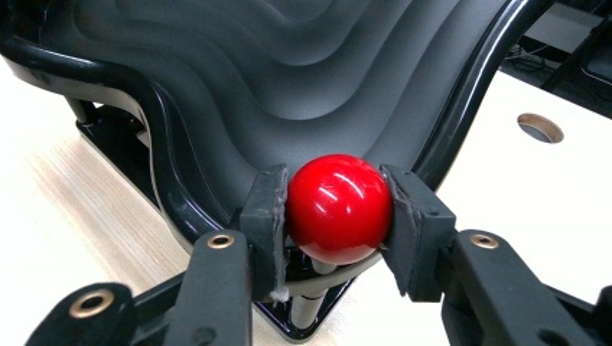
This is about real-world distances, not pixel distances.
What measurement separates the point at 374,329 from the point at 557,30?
1.694 m

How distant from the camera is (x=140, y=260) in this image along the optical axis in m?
0.218

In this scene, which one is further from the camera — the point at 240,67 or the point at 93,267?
the point at 93,267

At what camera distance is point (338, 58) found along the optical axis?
0.527 ft

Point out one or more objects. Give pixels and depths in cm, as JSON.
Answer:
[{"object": "red ball", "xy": [339, 209], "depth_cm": 8.5}]

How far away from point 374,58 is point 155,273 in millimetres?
195

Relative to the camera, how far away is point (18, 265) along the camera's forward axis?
20.8 centimetres

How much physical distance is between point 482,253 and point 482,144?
0.308 meters

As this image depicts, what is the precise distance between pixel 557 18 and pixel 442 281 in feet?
5.734

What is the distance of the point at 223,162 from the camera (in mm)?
143

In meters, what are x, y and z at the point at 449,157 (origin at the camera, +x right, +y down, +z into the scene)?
(0.050, -0.006, 0.107)

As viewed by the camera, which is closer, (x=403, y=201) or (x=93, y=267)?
(x=403, y=201)

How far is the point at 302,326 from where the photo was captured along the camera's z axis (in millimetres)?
175

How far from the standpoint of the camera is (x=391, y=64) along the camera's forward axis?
5.89 inches

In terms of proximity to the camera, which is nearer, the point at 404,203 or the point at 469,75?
the point at 404,203

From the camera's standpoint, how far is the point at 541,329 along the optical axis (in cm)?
4.7

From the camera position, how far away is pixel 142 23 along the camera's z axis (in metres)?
0.186

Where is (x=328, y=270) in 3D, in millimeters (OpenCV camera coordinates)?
(7, 30, 97)
